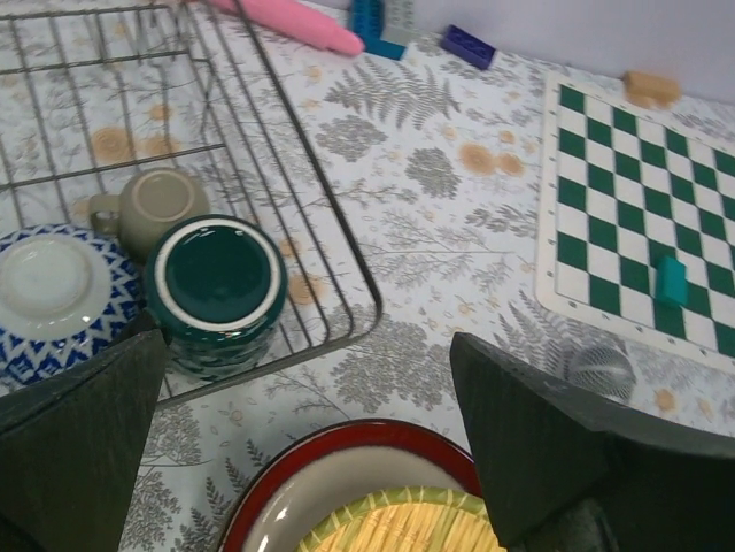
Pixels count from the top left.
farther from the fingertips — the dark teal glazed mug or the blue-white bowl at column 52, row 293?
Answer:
blue-white bowl
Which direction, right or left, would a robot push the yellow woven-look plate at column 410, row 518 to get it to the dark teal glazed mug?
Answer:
left
